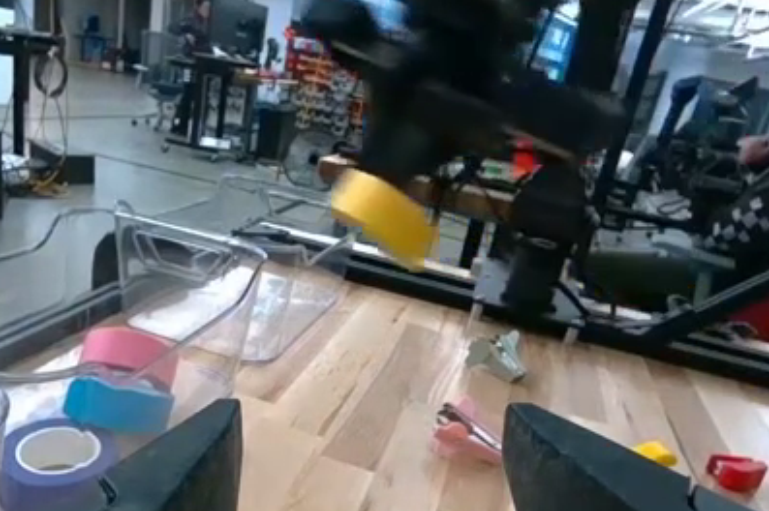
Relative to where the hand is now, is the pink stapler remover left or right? Right for the pink stapler remover.
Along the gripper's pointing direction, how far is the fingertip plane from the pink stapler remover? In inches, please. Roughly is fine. The pink stapler remover is 12 inches ahead.
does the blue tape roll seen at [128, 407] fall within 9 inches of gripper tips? no
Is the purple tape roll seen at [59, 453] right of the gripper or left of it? Confirmed: left.
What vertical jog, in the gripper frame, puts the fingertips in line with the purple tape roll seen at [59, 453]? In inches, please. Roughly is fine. I'd say 5 inches down.
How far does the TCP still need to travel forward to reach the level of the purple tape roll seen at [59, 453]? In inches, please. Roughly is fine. Approx. 8 inches.
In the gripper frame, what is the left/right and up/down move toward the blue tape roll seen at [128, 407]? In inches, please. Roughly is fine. Go 5 inches left and 4 inches down.
